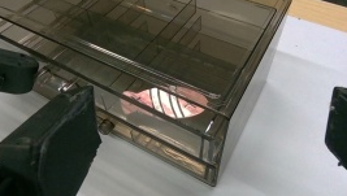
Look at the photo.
**Question:** Less than 73 mm between the lens and the surface at column 196, row 94?
**Answer:** No.

**Question:** Find the distance between the surface at column 294, row 120 and the camera. No need to be exact.
**Answer:** 271 mm.

**Question:** Would you say the surface at column 300, row 38 or the surface at column 340, row 181 is farther from the camera?
**Answer:** The surface at column 300, row 38.

**Question:** I need the actual distance from the surface at column 294, row 120 to the surface at column 188, row 99, not the on-screen one. No need to be exact.
**Answer:** 156 mm.

**Question:** Which object, the surface at column 321, row 65 or the surface at column 188, row 99, has more distance to the camera?
**Answer:** The surface at column 321, row 65.

**Question:** What's the z-distance of the surface at column 69, row 41 from the camera? No need to be exact.
**Answer:** 194 mm.

**Question:** Quick check: how far is the surface at column 340, row 181 from the surface at column 69, row 41? No need to be exact.
**Answer:** 240 mm.

